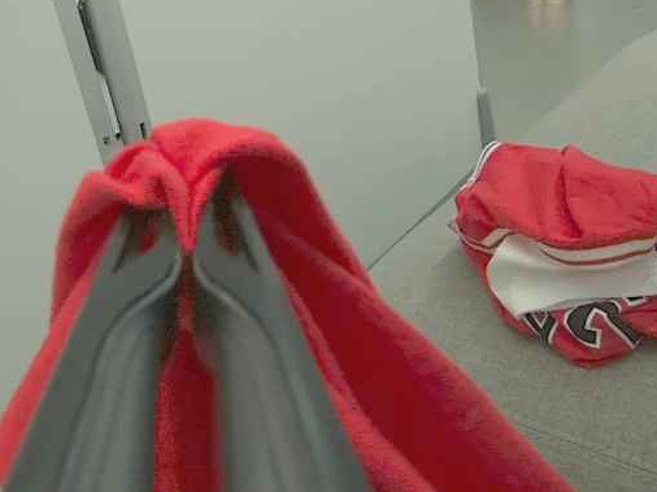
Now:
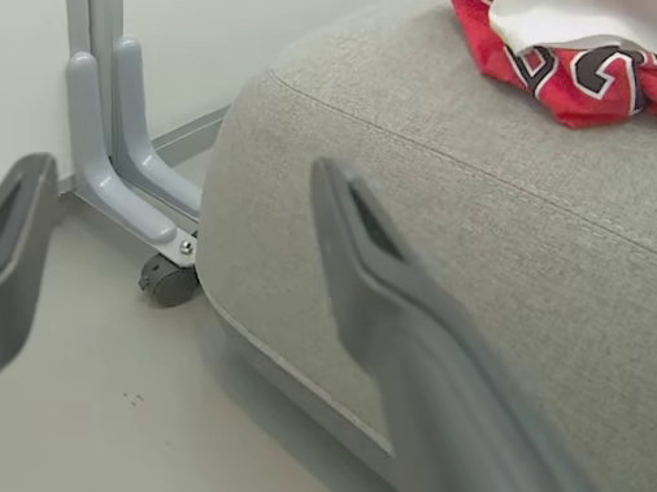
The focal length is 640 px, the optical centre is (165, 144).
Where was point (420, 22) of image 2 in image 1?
[442, 269]
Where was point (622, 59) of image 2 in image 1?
[599, 313]
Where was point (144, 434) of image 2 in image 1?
out of view
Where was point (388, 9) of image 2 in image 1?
[413, 257]
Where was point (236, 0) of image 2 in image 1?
hidden
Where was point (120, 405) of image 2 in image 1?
out of view
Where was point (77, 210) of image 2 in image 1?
hidden
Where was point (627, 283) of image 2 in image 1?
out of view
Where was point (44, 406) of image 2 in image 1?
out of view
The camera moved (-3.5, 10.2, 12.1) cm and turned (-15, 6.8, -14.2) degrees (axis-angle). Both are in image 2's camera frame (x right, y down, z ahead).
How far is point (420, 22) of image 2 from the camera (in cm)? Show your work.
In image 1: (442, 269)
Lens distortion: small
Without the rotation = (442, 269) rotated by (15, -6.8, 14.2) degrees = (334, 150)
Shift in y = 150 - 22 = 128 px
Pixels from centre = 150 - 144 = 6 px
Depth = (focal length · move down - pixels from centre · move ahead) / shift = (640 · 10.2 - 6 · 12.1) / 128 = (6528 - 72.6) / 128 = 6455.4 / 128 = 50.4 cm
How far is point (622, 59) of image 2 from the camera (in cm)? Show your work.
In image 1: (599, 313)
Lens distortion: too large to triangulate
Estimated depth ≈ 34.0 cm
